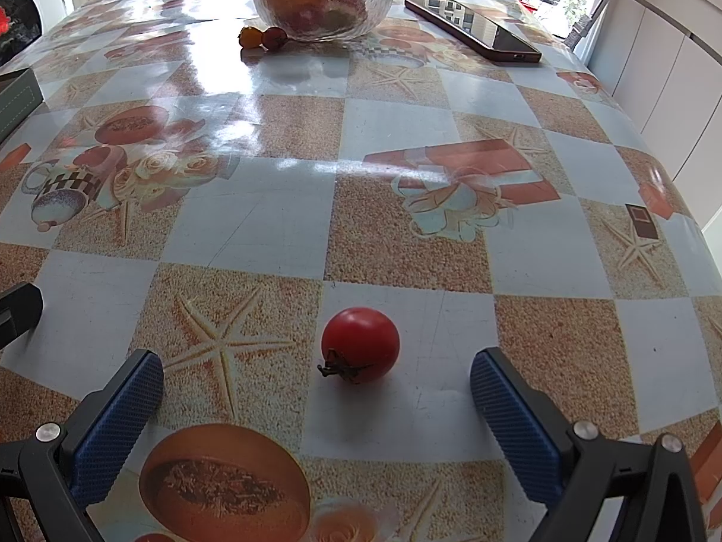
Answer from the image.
Which object lies further away from the lens, the dark phone or the small red tomato at (x=358, y=342)?
The dark phone, by depth.

How wide must the gripper open to fit around the small red tomato at (x=358, y=342), in meters?
About 0.022m.

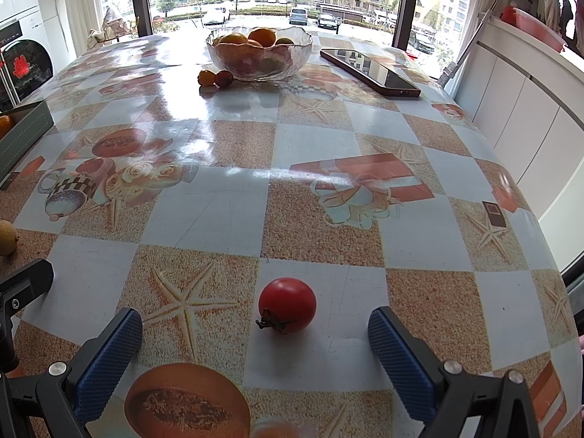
Which object lies further away from the lens, the small red tomato at (x=286, y=302) or the dark phone?
The dark phone, by depth.

